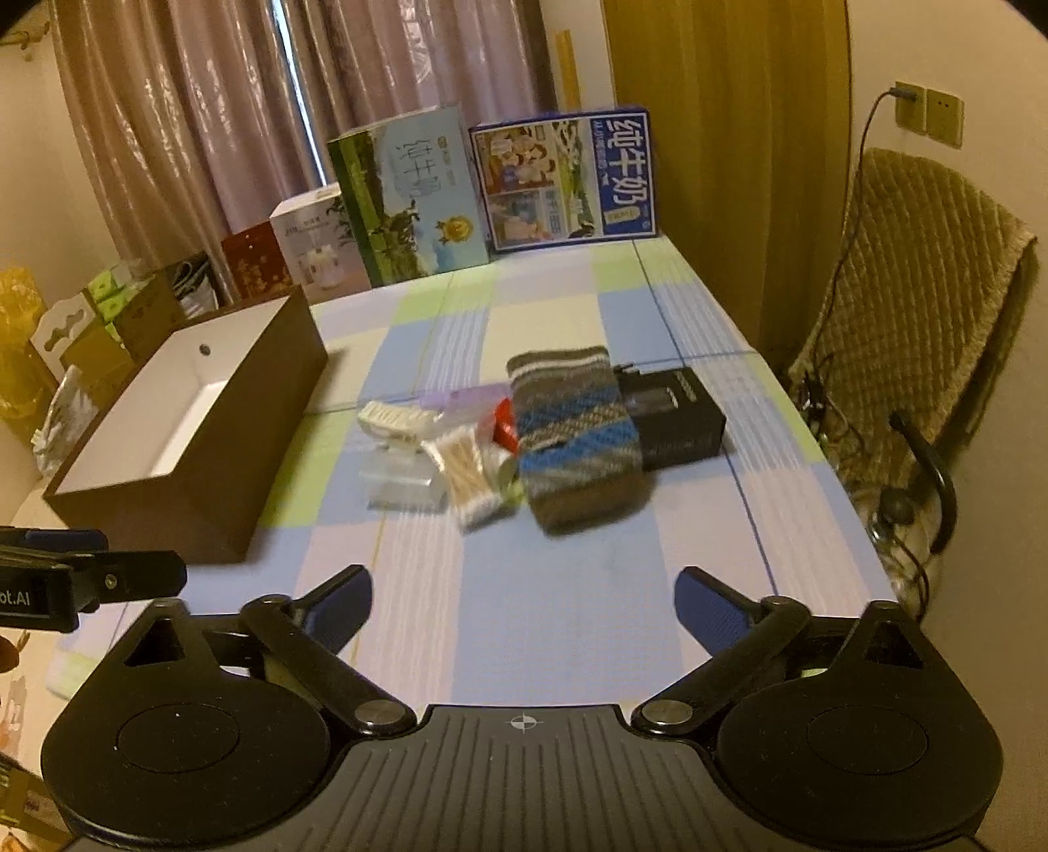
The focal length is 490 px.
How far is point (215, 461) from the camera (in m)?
0.36
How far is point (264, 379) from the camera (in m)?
0.45
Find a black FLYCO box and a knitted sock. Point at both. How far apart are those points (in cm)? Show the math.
Black FLYCO box: pixel (678, 421), depth ≈ 37.0 cm
Knitted sock: pixel (580, 442), depth ≈ 35.3 cm
Offset in the image plane ≈ 8.2 cm
Depth offset = 37.0 - 35.3 = 1.7 cm
Straight-line distance = sqrt(offset in the image plane^2 + depth offset^2) = sqrt(8.2^2 + 1.7^2) = 8.4 cm
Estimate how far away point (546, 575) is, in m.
0.34
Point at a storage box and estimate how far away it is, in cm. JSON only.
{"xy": [165, 427], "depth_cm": 54.4}
